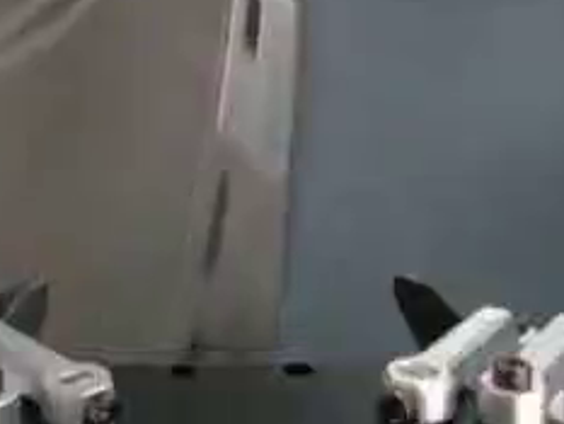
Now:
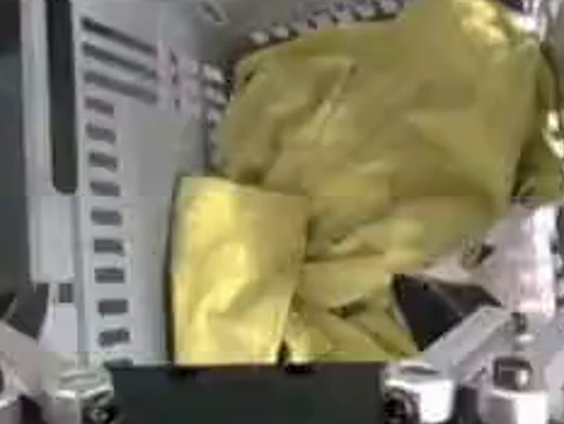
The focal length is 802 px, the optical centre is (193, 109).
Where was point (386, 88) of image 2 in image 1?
out of view
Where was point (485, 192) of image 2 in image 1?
out of view
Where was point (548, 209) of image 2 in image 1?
out of view
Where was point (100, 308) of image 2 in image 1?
out of view
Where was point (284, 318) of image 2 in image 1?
out of view
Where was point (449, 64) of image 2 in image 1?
out of view
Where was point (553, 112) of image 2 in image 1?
out of view
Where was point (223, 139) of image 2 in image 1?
out of view
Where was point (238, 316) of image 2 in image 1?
out of view
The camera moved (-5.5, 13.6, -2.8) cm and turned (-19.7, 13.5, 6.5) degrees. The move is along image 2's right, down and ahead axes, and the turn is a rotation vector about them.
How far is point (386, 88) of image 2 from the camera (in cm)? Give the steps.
Same point in image 1: out of view, so can't triangulate
Depth ≈ 51.9 cm
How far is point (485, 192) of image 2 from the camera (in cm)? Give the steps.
Same point in image 1: out of view, so can't triangulate
Depth ≈ 46.9 cm
